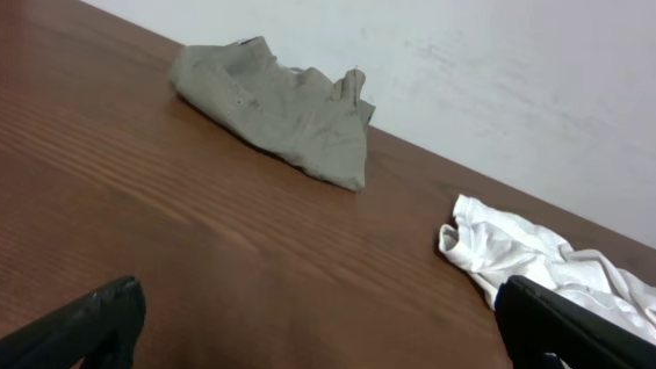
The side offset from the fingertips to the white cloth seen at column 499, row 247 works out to 19.8 cm to the right.
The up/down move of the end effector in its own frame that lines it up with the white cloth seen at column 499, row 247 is 19.7 cm down.
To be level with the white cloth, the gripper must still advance 26.6 cm.
